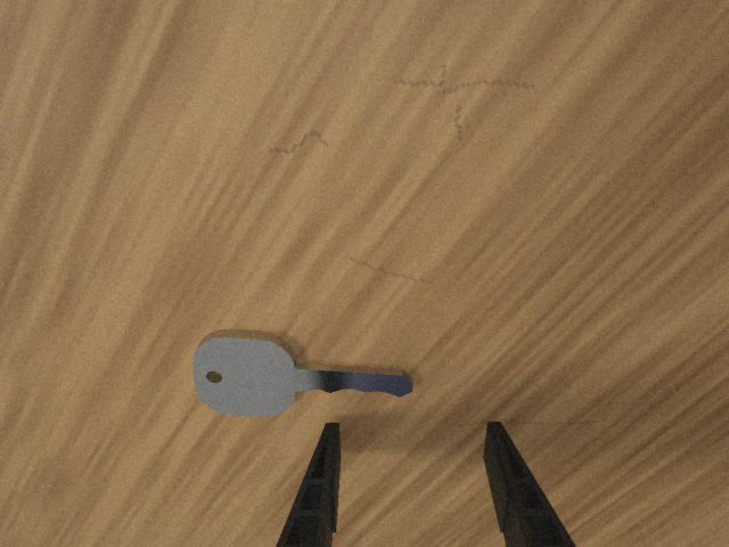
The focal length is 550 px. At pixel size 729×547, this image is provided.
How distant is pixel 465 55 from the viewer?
0.105m

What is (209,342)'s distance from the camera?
0.444 ft

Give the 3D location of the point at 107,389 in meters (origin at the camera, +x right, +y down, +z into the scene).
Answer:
(-0.070, 0.031, 0.148)

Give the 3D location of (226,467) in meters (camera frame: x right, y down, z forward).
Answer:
(-0.041, 0.058, 0.163)

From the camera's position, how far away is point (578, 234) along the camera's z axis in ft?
0.404

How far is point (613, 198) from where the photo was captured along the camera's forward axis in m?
0.119

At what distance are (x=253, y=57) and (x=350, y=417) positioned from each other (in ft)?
0.314

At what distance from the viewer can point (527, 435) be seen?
155 millimetres

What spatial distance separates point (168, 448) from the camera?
159 mm

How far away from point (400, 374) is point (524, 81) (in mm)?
75

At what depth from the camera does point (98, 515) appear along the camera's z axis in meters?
0.175

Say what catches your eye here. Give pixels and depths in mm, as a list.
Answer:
- key (275, 374): 140 mm

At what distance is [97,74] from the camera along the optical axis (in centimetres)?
10.8
